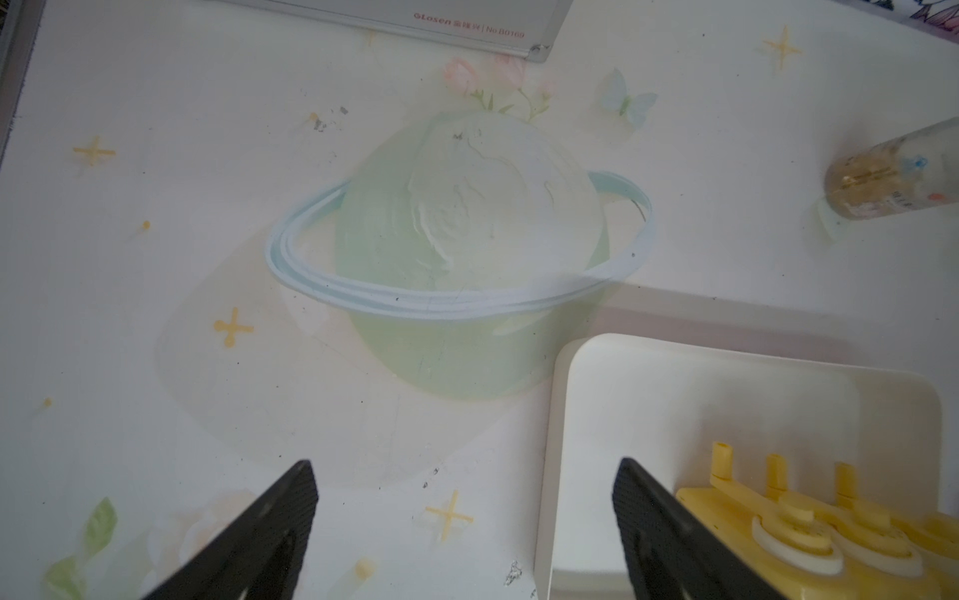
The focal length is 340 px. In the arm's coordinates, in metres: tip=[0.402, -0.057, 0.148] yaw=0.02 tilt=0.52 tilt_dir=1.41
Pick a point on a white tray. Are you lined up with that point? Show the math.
White tray: at (647, 398)
Where the gripper would land: (449, 377)
Offset right in the picture ≈ 0.145 m
Offset up in the picture ≈ -0.018 m
Picture right, in the arm's axes = (cos(yaw), sin(yaw)) = (cos(0.02), sin(0.02)) = (1.000, 0.020)
Picture up, in the arm's axes = (-sin(yaw), cos(yaw)) = (-0.020, 1.000)
Move = offset right × picture right + offset up × picture up = 0.145 × (1.000, 0.020) + (-0.018) × (-0.020, 1.000) = (0.145, -0.015) m
Goal = tip + move = (0.402, -0.057) + (0.145, -0.015) = (0.547, -0.072) m
Distance to move = √(0.145² + (-0.015)²) = 0.146 m
Lined up (within 0.02 m)? 0.146 ≥ 0.02, so no
